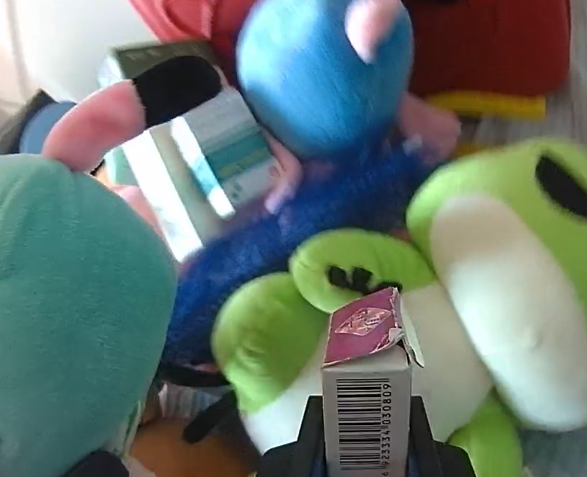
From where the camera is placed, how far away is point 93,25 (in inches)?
18.77

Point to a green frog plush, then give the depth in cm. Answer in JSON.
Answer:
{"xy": [526, 285], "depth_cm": 17.1}

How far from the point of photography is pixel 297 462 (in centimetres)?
7.9

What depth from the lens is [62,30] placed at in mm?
479

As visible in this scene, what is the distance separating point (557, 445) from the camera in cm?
21.6

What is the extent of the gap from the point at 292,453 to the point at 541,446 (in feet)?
0.722

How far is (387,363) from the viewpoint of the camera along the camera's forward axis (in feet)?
0.258

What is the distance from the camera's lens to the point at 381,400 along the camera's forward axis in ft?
0.257

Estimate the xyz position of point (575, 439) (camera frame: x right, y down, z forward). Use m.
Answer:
(0.170, 0.121, 0.212)

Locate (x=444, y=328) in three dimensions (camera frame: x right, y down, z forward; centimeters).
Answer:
(6.6, 4.0, 18.6)

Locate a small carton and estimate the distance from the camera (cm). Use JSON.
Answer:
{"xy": [366, 429], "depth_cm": 8.0}

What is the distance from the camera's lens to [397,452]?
0.079 meters

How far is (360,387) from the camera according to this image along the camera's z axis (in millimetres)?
79
